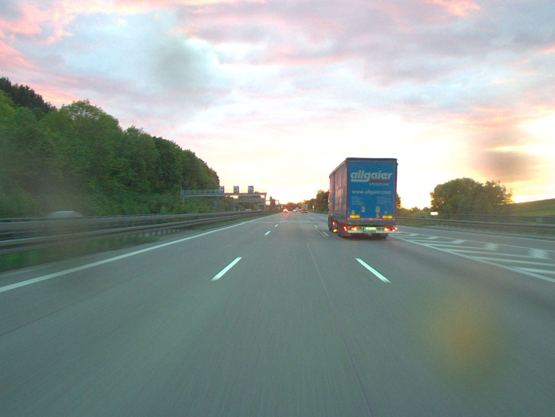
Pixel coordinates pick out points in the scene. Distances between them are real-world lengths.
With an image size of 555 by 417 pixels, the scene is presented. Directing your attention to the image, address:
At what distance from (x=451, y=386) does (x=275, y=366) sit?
1680 millimetres

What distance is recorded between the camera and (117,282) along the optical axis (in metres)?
12.7

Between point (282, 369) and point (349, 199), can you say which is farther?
point (349, 199)

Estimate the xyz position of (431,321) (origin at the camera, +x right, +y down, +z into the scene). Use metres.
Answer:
(2.12, 1.48, 8.27)

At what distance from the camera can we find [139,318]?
8443 mm

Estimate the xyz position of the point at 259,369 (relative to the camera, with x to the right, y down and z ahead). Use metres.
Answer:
(-0.17, 1.48, 5.88)

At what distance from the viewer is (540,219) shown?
121ft

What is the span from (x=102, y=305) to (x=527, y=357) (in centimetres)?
636

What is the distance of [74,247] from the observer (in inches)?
845

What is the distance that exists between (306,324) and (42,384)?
362 cm

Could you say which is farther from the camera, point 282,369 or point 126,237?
point 126,237

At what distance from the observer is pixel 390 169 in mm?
29481

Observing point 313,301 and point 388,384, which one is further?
point 313,301

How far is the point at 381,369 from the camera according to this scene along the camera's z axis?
5.76 m

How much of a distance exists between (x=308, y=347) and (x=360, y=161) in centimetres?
2344

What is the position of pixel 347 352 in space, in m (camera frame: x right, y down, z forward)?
(0.75, 1.47, 6.50)

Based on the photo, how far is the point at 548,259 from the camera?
18.2m

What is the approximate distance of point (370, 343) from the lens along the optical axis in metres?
6.89

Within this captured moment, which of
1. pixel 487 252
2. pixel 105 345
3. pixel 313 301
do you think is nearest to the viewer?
pixel 105 345

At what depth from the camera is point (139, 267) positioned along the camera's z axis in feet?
52.2

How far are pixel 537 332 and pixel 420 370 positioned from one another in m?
2.66

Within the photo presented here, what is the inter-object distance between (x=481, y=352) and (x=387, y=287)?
17.3 ft

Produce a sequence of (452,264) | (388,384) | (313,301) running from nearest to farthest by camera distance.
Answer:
(388,384), (313,301), (452,264)
